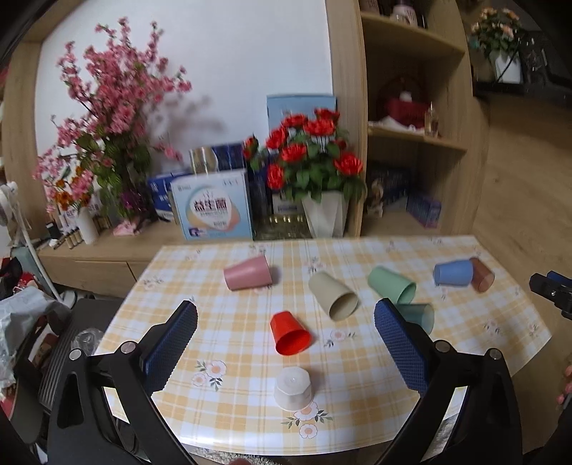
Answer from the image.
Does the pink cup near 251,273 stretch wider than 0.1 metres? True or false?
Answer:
false
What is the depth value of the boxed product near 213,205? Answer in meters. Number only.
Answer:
0.737
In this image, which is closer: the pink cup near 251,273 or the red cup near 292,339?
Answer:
red cup
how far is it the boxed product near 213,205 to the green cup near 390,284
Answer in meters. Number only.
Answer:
0.605
